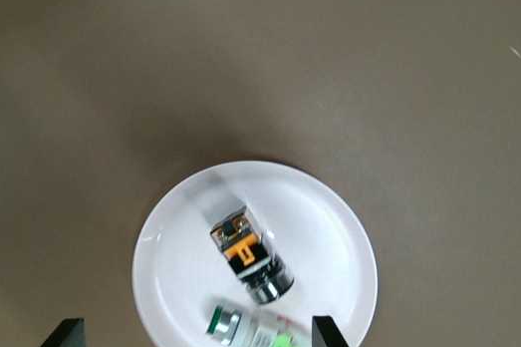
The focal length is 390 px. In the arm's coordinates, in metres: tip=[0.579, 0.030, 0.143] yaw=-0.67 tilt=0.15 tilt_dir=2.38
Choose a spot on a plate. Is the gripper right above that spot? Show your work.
Plate: at (182, 276)
Going straight down, the gripper lands at: (230, 251)
Offset right in the picture ≈ -0.042 m
Offset up in the picture ≈ -0.029 m
Picture right, in the arm's axes = (cos(yaw), sin(yaw)) = (cos(-0.67), sin(-0.67)) = (0.784, -0.621)
Picture up, in the arm's axes = (-sin(yaw), cos(yaw)) = (0.621, 0.784)
Move = offset right · picture right + offset up · picture up = -0.042 · (0.784, -0.621) + (-0.029) · (0.621, 0.784) = (-0.051, 0.003) m
Goal = tip + move = (0.579, 0.030) + (-0.051, 0.003) = (0.528, 0.033) m
Length of the move = √((-0.051)² + 0.003²) = 0.051 m
Lined up (within 0.02 m)? 0.051 ≥ 0.02, so no
